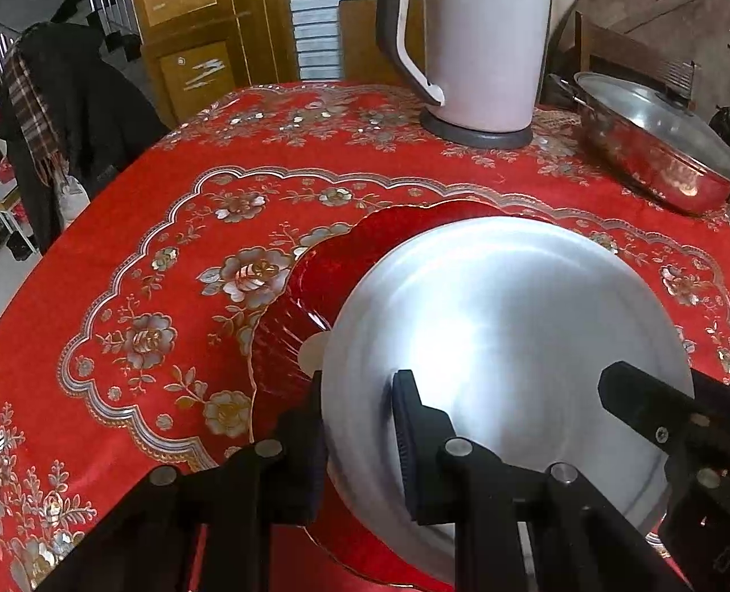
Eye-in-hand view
Operator: Depth reading at the ribbed red plate at [311, 282]? (in cm)
Robot: Seen from the camera, the ribbed red plate at [311, 282] lies at a depth of 16.9 centimetres.
Operator: Report the point-to-point distance between the ribbed red plate at [311, 282] and the small white plate at [312, 354]. (in cm)
Robot: distance from the ribbed red plate at [311, 282] to the small white plate at [312, 354] is roughly 3.9 centimetres
Operator: What's the camera's distance to the red flowered tablecloth at [152, 271]? (in cm)
Robot: Seen from the camera, the red flowered tablecloth at [152, 271] lies at a depth of 25.0 centimetres.
Operator: what is distance of the round silver metal plate at [505, 351] to the camera
(in cm)
Robot: Measured from the camera, the round silver metal plate at [505, 351] is 13.7 centimetres away.
Operator: If I'm looking through this camera, how far away is the small white plate at [312, 354]? (in cm)
Robot: In this image, the depth of the small white plate at [312, 354] is roughly 14.6 centimetres.
Operator: What's the z-distance of the pale pink electric kettle at [476, 32] from the camera? (in cm)
Robot: The picture puts the pale pink electric kettle at [476, 32] at a depth of 25.1 centimetres.
Operator: Compare the depth of the spot at [550, 48] and the spot at [582, 402]. Which is farther?
Robot: Of the spot at [550, 48] and the spot at [582, 402], the camera is farther from the spot at [550, 48].
